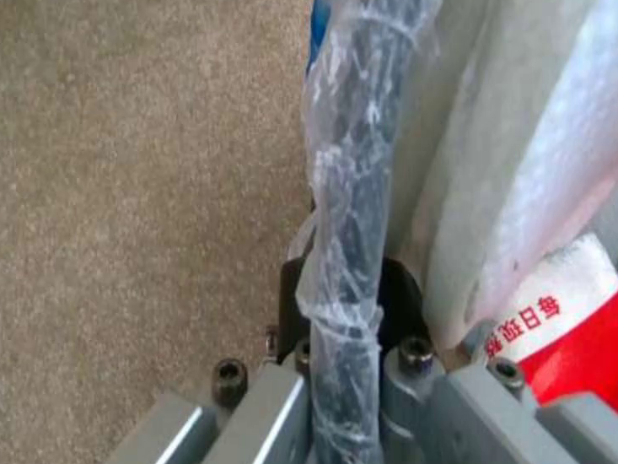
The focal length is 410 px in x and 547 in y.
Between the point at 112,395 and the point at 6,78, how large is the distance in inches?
9.11

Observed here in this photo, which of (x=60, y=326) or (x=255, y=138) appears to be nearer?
(x=60, y=326)

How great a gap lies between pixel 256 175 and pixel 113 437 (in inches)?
7.17

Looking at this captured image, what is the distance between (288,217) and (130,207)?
0.416 feet

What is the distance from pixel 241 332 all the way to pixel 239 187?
0.091m

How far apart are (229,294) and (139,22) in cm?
21.5

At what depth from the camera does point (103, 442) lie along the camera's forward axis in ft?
0.901

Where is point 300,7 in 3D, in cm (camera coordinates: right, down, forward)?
(-0.8, -16.2, 40.5)

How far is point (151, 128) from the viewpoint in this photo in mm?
349

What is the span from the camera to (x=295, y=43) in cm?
39.1

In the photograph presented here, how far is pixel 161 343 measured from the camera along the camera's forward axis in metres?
0.298

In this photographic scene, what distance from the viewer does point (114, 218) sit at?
0.322m

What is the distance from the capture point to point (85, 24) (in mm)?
374

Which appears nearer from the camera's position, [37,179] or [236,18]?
[37,179]

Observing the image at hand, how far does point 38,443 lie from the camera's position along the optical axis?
0.270 metres

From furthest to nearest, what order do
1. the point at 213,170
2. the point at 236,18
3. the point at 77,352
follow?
the point at 236,18 > the point at 213,170 > the point at 77,352

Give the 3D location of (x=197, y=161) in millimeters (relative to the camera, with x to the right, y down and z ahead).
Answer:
(-93, -44, 344)

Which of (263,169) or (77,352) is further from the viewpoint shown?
(263,169)

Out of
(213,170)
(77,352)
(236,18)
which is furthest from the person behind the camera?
(236,18)

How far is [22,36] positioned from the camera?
0.363 m

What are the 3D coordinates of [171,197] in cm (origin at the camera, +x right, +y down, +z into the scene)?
(-11.1, -2.1, 33.2)

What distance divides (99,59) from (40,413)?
0.227m

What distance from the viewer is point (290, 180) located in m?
0.347
